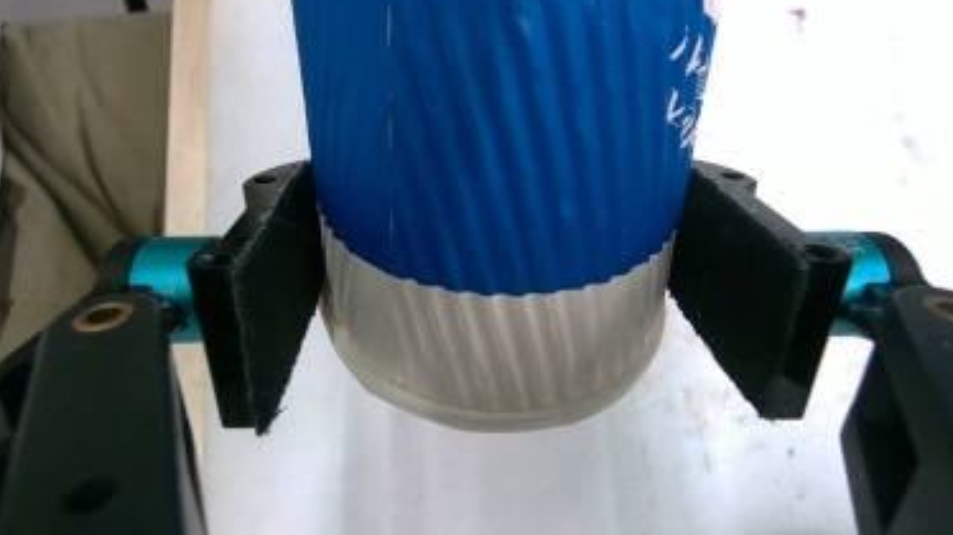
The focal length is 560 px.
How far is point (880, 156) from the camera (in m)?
0.241
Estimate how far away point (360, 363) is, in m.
0.094
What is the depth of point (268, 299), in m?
0.081
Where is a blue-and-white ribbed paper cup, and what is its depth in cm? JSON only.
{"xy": [505, 42], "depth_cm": 6.4}
